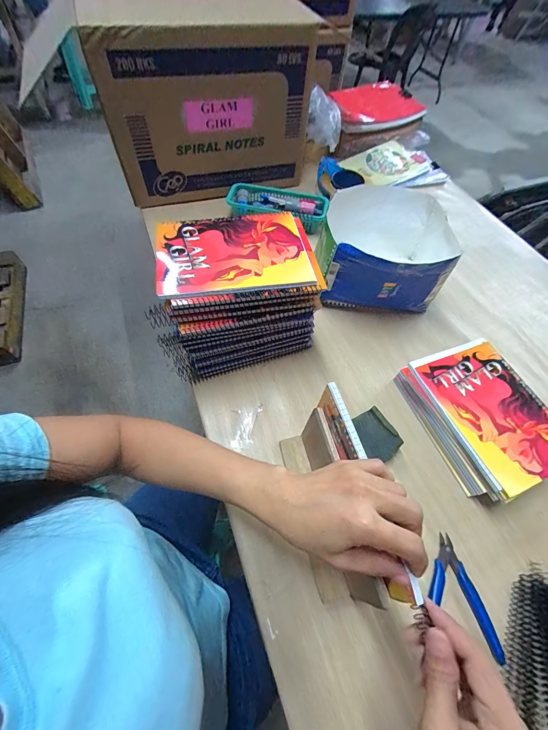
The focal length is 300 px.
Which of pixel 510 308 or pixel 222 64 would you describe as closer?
pixel 222 64

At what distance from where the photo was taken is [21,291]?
1.809 metres

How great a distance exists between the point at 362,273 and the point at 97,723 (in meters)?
0.538

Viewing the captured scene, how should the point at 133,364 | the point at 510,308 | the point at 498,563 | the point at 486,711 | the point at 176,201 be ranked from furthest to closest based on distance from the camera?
the point at 133,364 → the point at 176,201 → the point at 510,308 → the point at 498,563 → the point at 486,711

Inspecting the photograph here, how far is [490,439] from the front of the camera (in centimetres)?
40.9

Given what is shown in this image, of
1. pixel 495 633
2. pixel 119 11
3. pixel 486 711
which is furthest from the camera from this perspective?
pixel 119 11

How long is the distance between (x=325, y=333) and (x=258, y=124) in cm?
52.3

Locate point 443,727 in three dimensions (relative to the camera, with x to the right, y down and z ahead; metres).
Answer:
(0.105, 0.224, 0.187)

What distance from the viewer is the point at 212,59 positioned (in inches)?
21.32

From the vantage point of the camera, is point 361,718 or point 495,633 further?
point 495,633

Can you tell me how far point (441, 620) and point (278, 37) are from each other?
863 millimetres

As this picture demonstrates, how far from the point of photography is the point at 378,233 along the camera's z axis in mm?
648

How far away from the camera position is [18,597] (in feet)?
0.555

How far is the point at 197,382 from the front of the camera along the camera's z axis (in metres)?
0.482

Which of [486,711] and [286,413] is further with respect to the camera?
[286,413]

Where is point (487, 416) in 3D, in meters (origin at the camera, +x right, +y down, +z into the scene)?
(0.301, 0.072, 0.428)

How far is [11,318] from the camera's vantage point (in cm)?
162.6

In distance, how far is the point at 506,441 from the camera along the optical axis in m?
0.409

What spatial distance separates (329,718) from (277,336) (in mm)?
442

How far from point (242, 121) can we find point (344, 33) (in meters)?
0.869

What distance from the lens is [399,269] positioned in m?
0.470

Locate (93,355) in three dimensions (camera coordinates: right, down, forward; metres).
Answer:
(-0.954, -0.052, 1.607)

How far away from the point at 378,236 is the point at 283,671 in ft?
2.375
